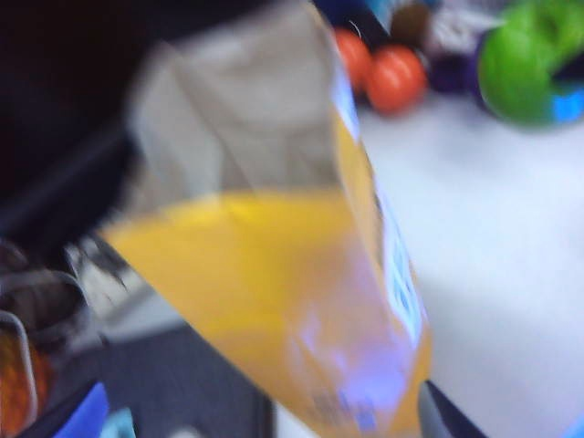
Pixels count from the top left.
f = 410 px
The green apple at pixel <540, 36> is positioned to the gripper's right.
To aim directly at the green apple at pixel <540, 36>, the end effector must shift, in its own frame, up.
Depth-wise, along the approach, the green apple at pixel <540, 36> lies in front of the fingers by 19.2 cm.
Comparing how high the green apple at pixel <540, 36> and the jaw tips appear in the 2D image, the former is higher.
